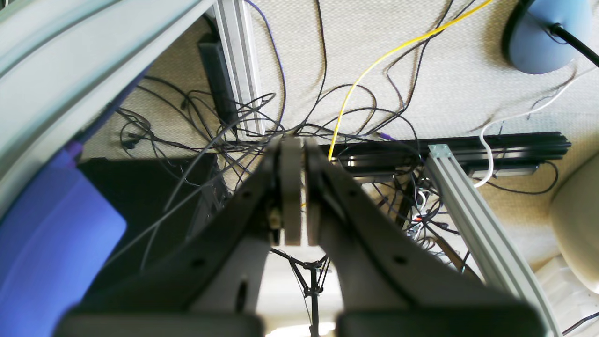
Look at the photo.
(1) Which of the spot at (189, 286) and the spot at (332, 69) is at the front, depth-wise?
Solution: spot at (189, 286)
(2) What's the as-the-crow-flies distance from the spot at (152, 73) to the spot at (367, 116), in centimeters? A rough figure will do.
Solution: 57
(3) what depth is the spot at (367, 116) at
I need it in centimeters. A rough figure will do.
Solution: 73
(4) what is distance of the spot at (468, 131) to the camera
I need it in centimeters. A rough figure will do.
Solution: 78
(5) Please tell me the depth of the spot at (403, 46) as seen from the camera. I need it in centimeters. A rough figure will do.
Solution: 60
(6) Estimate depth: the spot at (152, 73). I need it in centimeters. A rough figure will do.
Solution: 64
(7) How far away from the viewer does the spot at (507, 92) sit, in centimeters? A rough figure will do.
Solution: 69
